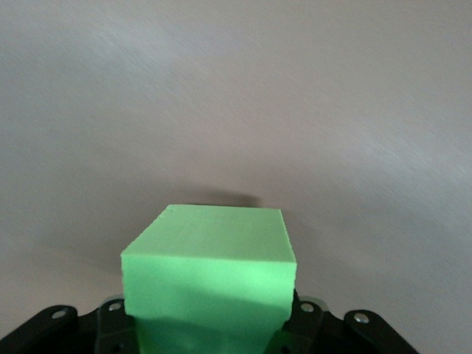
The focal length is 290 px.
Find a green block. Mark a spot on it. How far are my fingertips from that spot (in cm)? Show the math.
Where the fingertips would meet: pixel (220, 288), depth ~ 16.4 cm
Green block: pixel (209, 272), depth ~ 9.8 cm
Ahead = object depth - fingertip depth = 9.8 - 16.4 = -6.6 cm
Right of the fingertips ~ 0.0 cm
Down from the fingertips ~ -3.1 cm
Distance = sqrt(ahead**2 + right**2 + down**2) = sqrt((-6.6)**2 + 0.0**2 + (-3.1)**2) = 7.3 cm
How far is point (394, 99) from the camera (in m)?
0.16
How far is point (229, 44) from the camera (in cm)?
15.6
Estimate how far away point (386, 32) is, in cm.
15.2
